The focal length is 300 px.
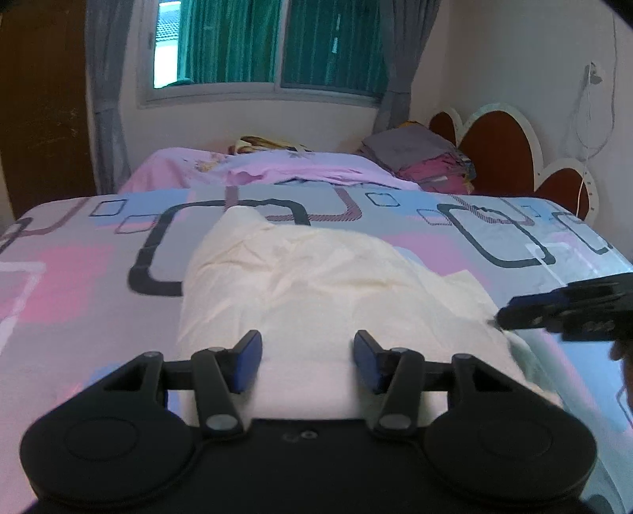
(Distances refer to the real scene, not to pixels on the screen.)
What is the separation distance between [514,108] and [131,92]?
2219 millimetres

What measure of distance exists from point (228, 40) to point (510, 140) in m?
2.30

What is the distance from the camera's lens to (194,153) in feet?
3.40

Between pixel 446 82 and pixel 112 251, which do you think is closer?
pixel 112 251

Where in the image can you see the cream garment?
[317,284]

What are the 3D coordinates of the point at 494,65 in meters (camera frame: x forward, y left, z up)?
(1.249, -1.154, 1.274)

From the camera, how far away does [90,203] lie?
47.6 cm

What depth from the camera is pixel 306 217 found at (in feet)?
1.66

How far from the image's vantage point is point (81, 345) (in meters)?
0.23

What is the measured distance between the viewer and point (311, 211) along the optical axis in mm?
529

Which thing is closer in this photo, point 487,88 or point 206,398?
point 206,398

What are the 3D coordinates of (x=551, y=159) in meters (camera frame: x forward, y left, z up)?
(1.061, -1.241, 0.562)

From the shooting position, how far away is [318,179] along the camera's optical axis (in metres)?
0.75

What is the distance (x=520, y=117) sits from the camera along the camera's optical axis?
114.7 centimetres

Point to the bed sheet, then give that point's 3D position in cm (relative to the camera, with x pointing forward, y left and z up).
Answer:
[99,257], at (34.6, 30.0, 1.7)

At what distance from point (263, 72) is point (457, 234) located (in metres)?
2.25

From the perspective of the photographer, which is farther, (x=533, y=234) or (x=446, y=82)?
(x=446, y=82)

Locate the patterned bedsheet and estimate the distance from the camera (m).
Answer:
(99,276), 0.315 m

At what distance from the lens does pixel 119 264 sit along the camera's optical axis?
0.34 metres

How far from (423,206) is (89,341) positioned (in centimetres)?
65.3
